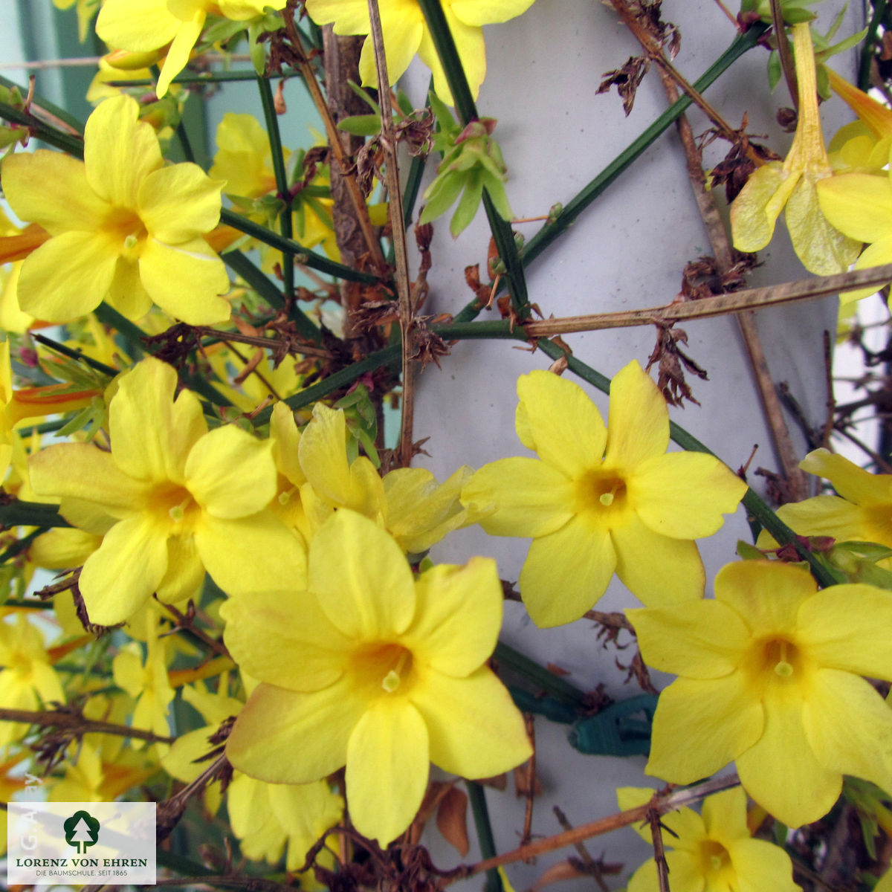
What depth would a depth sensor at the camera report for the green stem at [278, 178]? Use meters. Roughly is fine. Roughly 0.11 m.
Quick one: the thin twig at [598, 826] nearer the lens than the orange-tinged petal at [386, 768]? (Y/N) N.
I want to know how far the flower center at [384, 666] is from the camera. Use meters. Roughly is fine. 0.08 m from the camera.
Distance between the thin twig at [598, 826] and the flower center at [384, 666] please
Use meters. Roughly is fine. roughly 0.03 m
